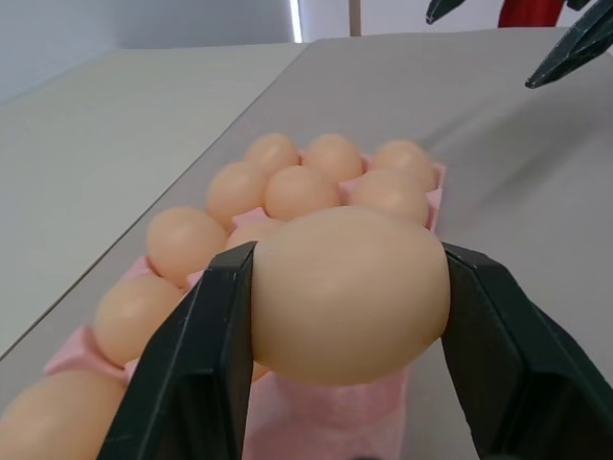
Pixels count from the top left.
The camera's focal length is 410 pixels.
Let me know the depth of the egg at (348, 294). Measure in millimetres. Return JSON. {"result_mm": 80}
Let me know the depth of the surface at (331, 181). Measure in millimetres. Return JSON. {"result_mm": 233}
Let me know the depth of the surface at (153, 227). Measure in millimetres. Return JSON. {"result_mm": 198}
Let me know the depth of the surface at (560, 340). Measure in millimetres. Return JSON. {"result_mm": 65}
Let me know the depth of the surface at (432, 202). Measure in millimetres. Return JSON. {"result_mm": 218}
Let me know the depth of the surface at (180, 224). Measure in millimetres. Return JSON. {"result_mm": 197}
